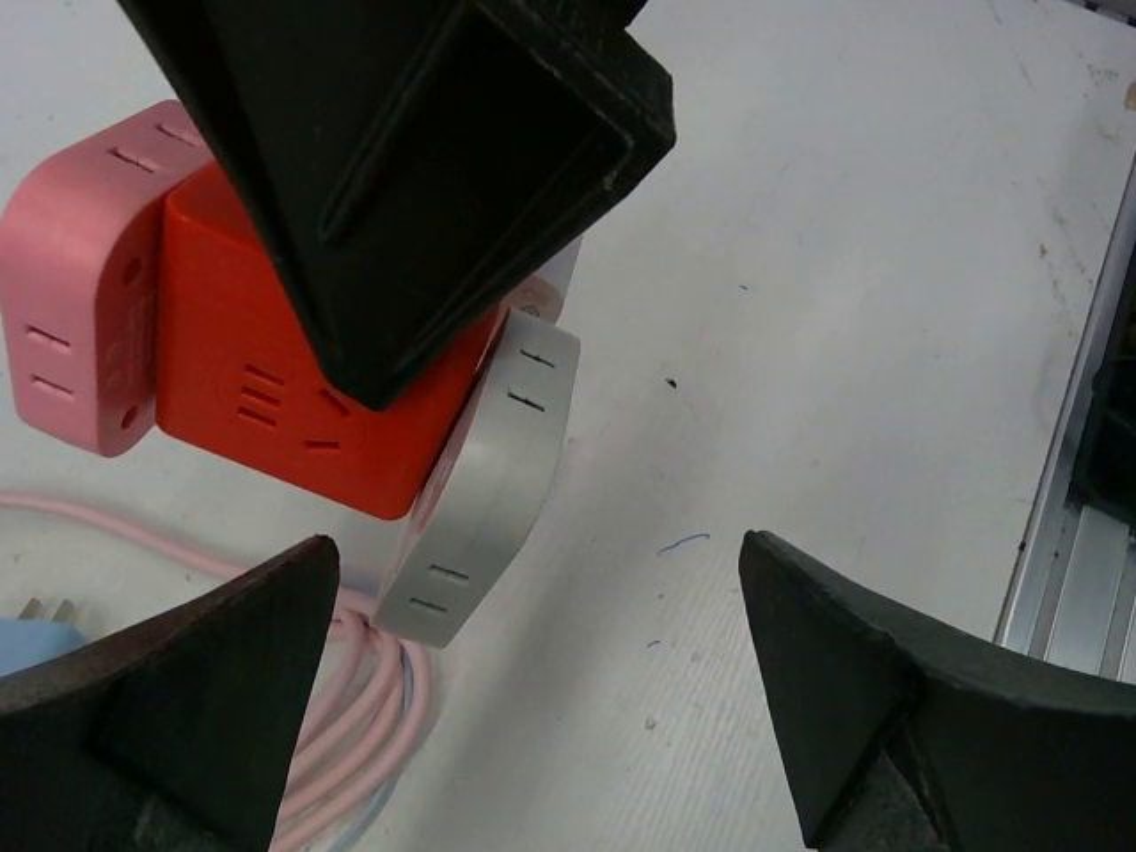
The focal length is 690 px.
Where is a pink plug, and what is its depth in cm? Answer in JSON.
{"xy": [80, 222], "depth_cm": 10.7}
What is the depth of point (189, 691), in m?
0.089
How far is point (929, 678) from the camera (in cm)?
7.4
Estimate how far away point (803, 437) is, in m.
0.322
